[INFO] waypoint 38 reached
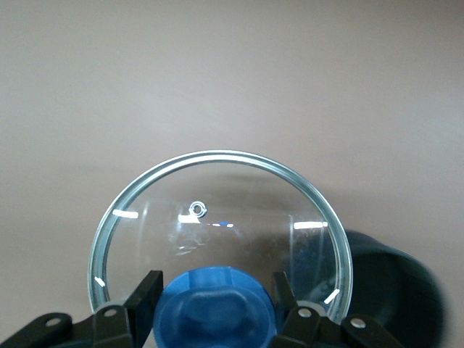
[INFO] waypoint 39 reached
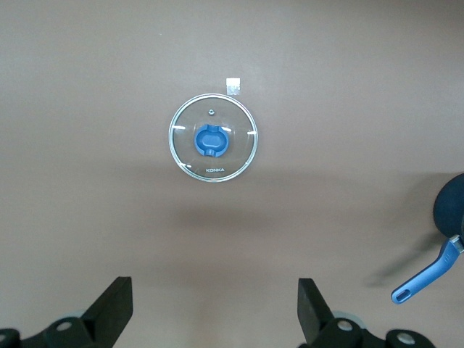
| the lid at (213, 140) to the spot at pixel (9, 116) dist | 39.7 centimeters |
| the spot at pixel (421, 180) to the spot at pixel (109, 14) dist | 69.0 centimeters |
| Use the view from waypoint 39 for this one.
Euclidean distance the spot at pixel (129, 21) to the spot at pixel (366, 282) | 72.2 centimeters |
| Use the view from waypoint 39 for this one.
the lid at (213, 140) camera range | 50.1 centimeters |
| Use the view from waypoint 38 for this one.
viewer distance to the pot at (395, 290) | 32.3 centimeters |
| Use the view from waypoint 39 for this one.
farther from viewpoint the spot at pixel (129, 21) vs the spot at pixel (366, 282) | the spot at pixel (366, 282) |
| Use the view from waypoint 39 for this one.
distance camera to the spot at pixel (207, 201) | 57.6 centimeters |
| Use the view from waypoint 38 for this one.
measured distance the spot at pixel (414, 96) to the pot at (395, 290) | 23.7 centimeters |
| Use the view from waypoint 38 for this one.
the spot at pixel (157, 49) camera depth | 34.3 centimeters |
